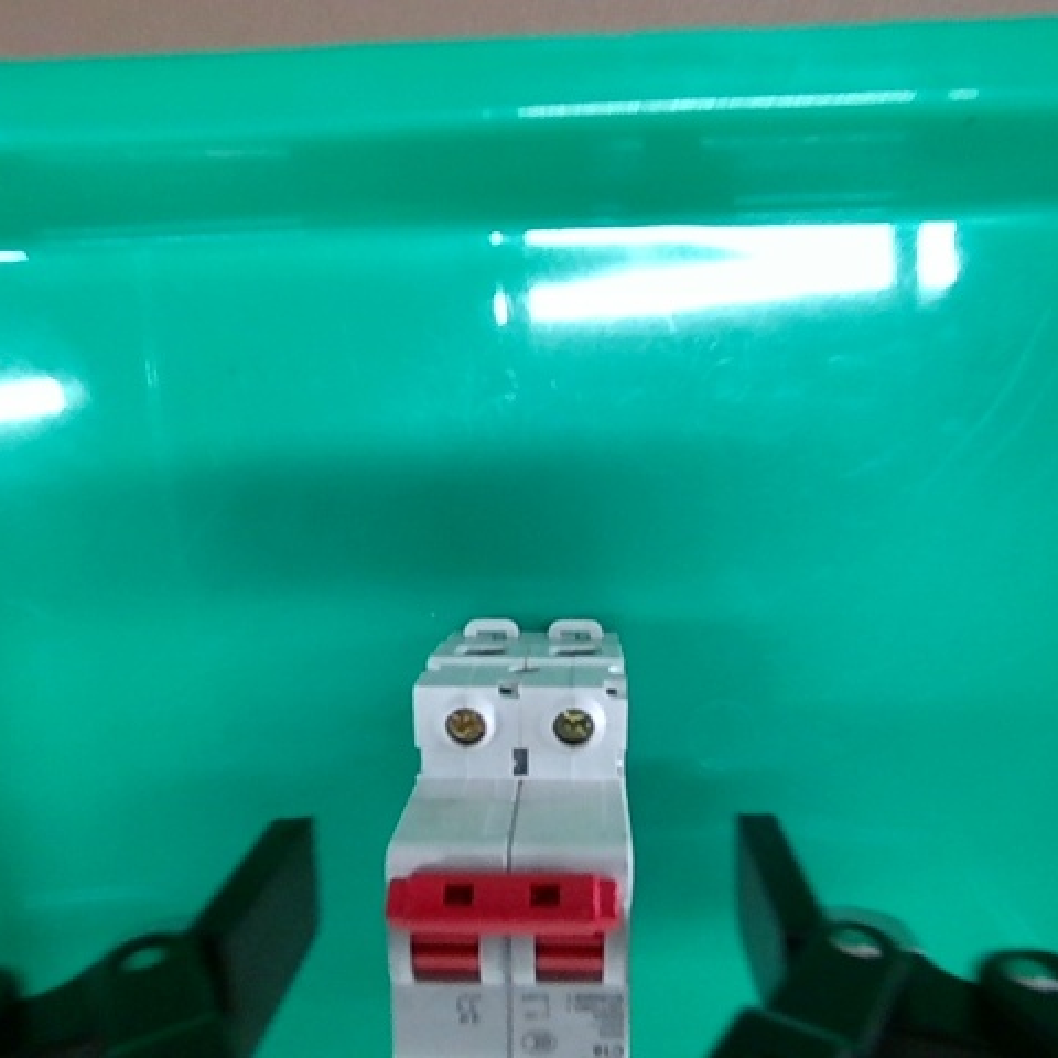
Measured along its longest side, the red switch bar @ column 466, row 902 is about 3.3 cm.
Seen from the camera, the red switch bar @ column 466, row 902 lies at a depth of 12.2 cm.
